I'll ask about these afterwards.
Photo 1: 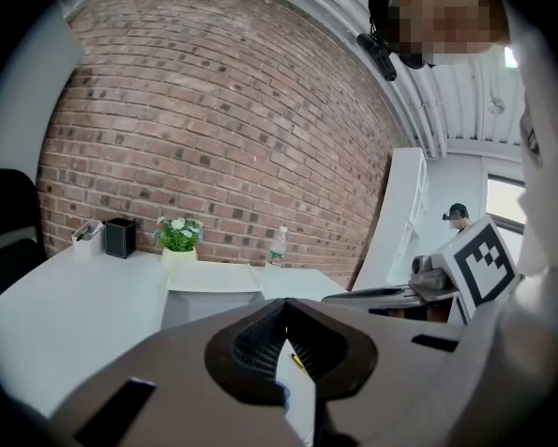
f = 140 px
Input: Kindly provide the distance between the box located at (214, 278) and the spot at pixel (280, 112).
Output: 73.3 centimeters
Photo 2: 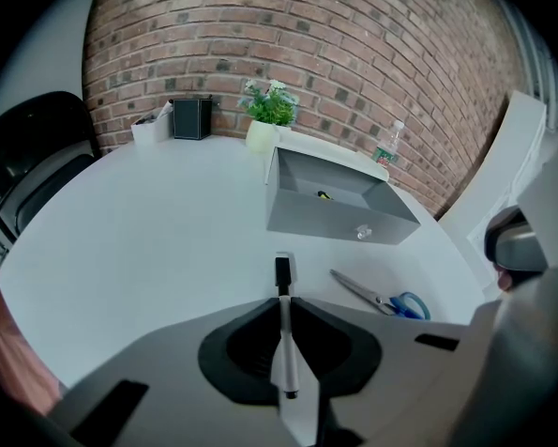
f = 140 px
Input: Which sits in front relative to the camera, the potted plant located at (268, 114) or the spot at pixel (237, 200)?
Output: the spot at pixel (237, 200)
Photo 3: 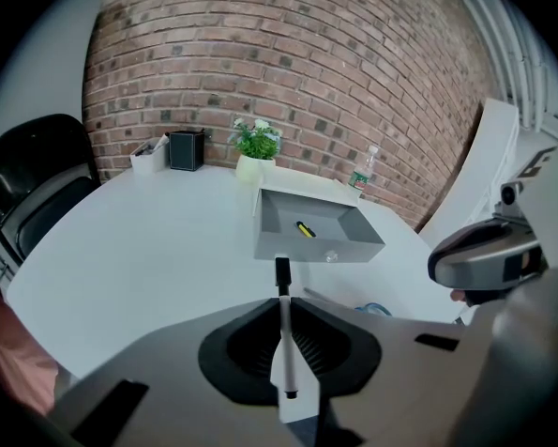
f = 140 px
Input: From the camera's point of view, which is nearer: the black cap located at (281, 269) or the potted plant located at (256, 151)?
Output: the black cap
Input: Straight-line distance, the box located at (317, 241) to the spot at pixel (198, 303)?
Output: 17.0 centimeters
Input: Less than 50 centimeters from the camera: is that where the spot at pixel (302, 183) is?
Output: yes
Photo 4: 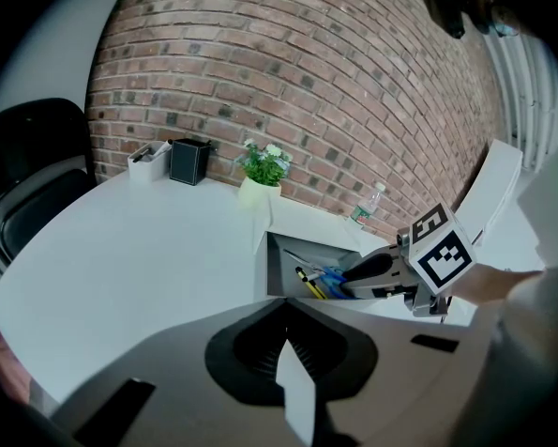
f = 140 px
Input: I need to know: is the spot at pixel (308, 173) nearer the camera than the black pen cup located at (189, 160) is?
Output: no
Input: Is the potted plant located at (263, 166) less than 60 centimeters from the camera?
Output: yes
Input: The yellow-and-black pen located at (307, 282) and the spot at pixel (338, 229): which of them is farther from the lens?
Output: the spot at pixel (338, 229)
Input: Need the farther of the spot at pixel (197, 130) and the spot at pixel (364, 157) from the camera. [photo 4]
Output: the spot at pixel (364, 157)
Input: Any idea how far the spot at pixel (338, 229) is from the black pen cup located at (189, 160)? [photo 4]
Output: 44.5 centimeters
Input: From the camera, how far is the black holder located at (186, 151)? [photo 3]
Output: 36.5 centimeters
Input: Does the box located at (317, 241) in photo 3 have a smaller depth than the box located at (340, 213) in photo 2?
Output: no
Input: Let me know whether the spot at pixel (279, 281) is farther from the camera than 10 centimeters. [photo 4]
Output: yes
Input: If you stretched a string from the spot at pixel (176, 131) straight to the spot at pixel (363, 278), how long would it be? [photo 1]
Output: 155.3 centimeters
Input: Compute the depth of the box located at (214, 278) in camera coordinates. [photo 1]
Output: 34.9 centimeters
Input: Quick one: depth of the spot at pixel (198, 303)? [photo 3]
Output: 13.6 centimeters
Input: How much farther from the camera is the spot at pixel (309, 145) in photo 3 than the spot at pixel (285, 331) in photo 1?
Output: 40.0 centimeters
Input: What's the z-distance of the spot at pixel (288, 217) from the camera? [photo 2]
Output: 14.7 centimeters
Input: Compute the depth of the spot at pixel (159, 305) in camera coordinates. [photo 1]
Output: 25.8 centimeters
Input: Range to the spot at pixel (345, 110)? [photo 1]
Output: 74.6 centimeters
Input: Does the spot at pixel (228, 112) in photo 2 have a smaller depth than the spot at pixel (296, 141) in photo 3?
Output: yes
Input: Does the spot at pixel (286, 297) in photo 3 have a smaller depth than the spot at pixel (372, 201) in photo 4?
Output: yes
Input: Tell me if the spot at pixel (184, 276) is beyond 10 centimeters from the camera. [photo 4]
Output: yes
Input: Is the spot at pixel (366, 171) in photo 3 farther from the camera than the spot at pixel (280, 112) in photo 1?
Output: no
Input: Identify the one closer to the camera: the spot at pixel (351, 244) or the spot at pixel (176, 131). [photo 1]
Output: the spot at pixel (176, 131)
